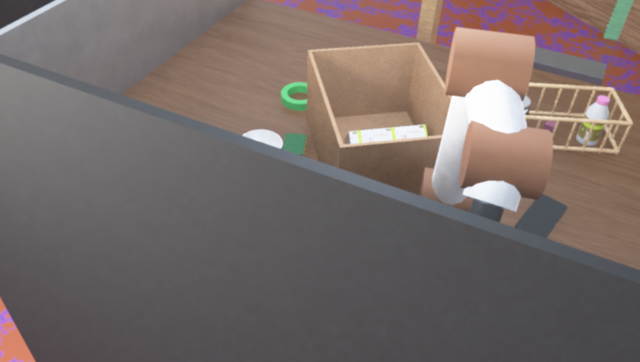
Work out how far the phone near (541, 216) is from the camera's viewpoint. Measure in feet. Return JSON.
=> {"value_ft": 4.6}
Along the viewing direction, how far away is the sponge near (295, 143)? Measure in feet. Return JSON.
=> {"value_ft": 5.1}
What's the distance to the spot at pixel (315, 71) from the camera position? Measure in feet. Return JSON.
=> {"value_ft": 4.7}
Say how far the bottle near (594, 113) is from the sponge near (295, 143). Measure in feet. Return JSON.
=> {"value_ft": 2.6}
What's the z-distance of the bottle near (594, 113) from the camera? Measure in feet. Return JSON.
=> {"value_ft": 5.1}
